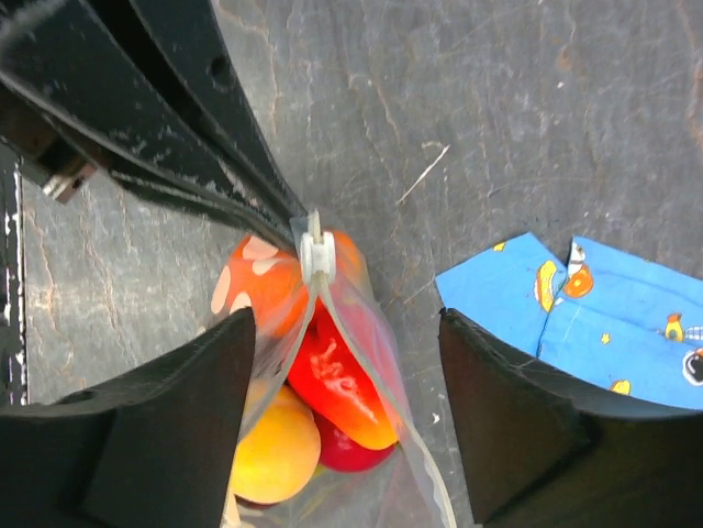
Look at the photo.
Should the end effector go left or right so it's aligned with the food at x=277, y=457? Left, that's it.
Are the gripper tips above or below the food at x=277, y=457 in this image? The gripper tips appear above the food at x=277, y=457 in the image.
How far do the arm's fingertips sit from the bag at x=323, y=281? It measures 1.5 cm.
